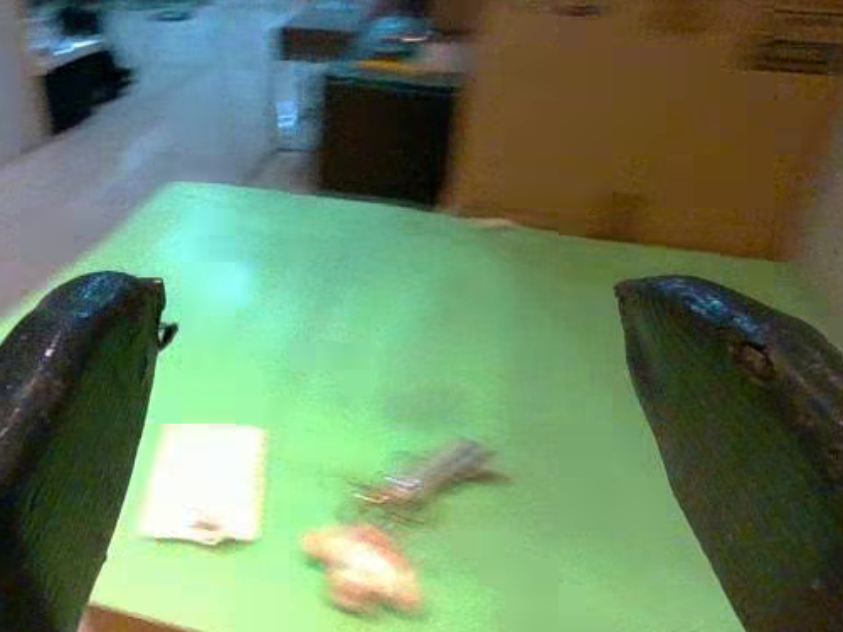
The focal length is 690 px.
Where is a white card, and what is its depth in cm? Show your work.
Pixel: (206, 481)
Endpoints: (147, 478), (264, 489)
Apparent size = √((264 − 147)² + (489 − 478)²) = 118 px
Real size ≈ 6.4 cm
Distance from the camera = focal length × real size ÷ apparent size = 690 × 6.4 ÷ 118 = 37.4 cm
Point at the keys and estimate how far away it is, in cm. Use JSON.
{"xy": [418, 471], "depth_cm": 37.6}
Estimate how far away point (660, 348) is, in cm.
8.9
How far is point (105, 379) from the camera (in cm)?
7.2
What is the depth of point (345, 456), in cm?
39.7
